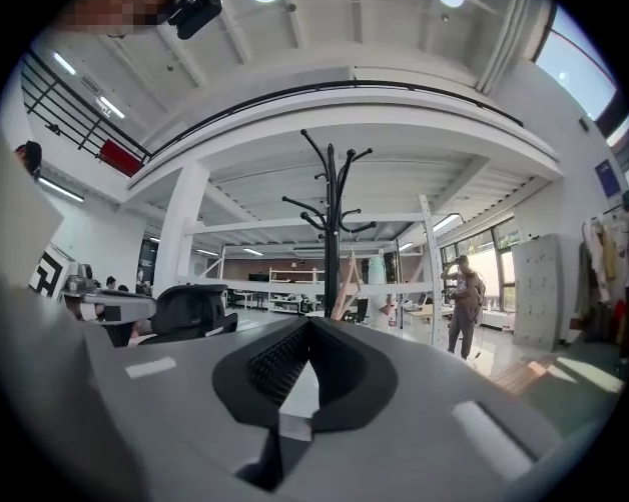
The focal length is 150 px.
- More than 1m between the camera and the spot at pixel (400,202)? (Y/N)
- Y
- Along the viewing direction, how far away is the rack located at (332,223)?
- The depth is 0.48m.
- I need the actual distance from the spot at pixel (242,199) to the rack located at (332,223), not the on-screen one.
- I'd say 2.59m.
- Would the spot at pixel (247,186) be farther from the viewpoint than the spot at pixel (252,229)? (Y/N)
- Y
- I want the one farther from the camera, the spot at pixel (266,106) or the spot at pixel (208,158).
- The spot at pixel (208,158) is the farther one.
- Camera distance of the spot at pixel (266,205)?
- The spot at pixel (266,205) sits about 2.75m away.
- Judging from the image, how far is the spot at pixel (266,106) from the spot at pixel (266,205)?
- Roughly 1.85m in a straight line.
